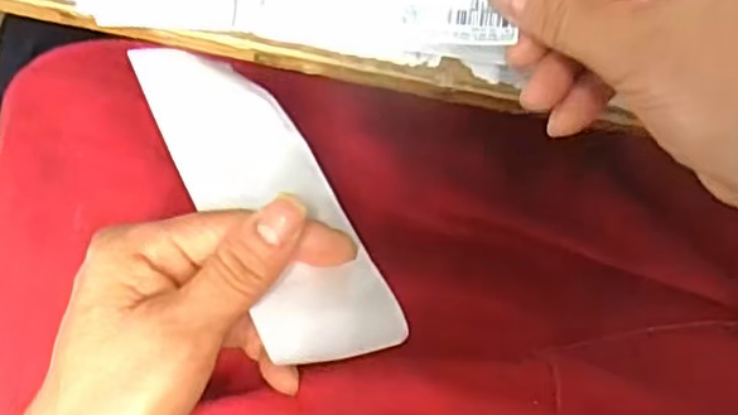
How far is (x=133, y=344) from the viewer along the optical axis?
0.241 metres

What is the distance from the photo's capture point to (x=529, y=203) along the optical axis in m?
0.417

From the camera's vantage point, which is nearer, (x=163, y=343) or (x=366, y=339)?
(x=163, y=343)

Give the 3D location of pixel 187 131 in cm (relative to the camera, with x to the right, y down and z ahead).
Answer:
(-7.1, -3.0, 29.9)

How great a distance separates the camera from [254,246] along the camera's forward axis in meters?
0.255

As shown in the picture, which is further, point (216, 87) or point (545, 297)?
point (545, 297)

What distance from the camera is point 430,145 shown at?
1.478 feet

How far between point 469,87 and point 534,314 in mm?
124

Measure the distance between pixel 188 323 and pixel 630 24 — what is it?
0.551 feet

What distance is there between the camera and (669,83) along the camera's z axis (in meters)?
0.229

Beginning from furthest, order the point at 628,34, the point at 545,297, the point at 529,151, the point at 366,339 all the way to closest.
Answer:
the point at 529,151 > the point at 545,297 > the point at 366,339 > the point at 628,34

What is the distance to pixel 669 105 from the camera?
0.757ft

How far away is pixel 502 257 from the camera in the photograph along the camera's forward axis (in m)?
0.397

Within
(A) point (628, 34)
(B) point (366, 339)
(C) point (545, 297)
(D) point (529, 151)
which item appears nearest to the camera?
(A) point (628, 34)

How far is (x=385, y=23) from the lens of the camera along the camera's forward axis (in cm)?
30.4

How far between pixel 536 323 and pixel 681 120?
0.161 metres

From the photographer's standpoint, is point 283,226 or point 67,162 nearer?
point 283,226

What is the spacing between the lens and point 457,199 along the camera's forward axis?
1.398 ft

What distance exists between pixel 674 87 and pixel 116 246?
187 millimetres

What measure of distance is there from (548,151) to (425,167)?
2.76 inches

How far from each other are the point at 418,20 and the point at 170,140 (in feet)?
0.347

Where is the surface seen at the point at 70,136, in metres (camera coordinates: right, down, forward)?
(-0.153, -0.036, 0.388)

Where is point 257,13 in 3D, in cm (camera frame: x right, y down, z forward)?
(-4.4, -7.8, 30.4)
